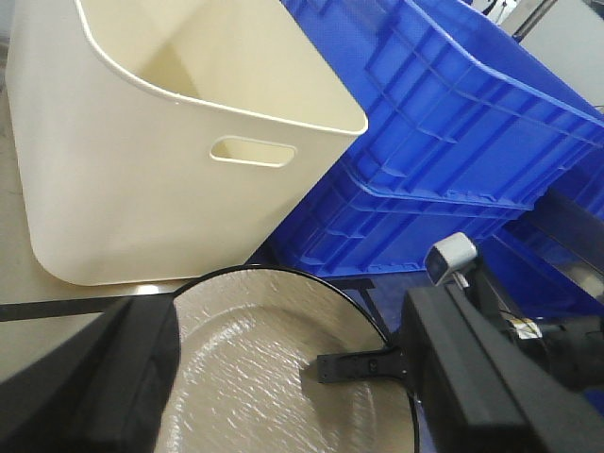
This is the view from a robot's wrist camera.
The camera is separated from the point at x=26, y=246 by 0.43 metres.
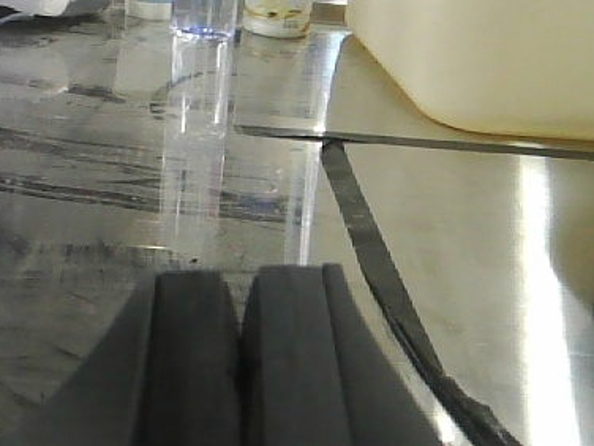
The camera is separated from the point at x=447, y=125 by 0.52 metres.
